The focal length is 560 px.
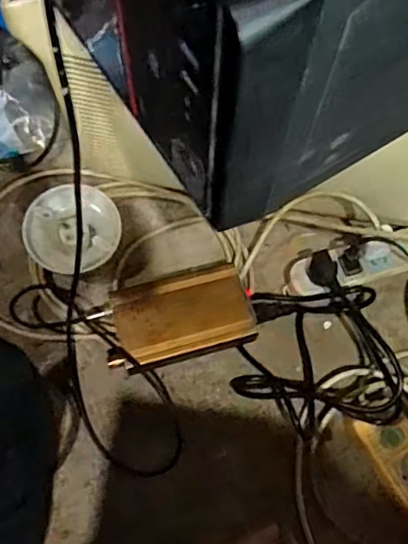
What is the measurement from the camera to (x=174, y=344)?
58.5 cm

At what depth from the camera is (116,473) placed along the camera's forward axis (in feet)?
1.943

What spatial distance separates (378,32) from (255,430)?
1.518 ft

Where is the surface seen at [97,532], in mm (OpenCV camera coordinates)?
(-109, 266, 566)

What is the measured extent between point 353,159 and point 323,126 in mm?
76

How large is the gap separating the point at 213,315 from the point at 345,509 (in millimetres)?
237

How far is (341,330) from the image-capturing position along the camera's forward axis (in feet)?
2.105

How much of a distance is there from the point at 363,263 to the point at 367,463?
0.705 ft

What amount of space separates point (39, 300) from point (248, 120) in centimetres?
48.2

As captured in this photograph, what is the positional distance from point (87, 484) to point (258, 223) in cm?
35.4

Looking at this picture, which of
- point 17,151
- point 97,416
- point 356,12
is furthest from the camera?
point 17,151

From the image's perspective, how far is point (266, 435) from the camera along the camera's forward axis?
0.600 m

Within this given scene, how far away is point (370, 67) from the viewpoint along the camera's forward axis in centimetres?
25.1

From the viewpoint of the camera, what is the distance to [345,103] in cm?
27.0

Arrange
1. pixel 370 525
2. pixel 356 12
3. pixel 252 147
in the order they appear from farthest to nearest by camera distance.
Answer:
pixel 370 525 → pixel 252 147 → pixel 356 12

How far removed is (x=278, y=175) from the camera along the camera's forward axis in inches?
11.71

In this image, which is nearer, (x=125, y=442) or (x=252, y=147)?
(x=252, y=147)

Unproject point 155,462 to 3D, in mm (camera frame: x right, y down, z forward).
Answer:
(-52, 204, 596)

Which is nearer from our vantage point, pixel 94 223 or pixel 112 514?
pixel 112 514

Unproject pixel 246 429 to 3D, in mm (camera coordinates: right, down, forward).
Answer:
(46, 171, 606)

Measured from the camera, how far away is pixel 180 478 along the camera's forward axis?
588 mm

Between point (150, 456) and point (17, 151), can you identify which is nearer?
point (150, 456)

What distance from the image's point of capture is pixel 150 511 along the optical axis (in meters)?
0.573
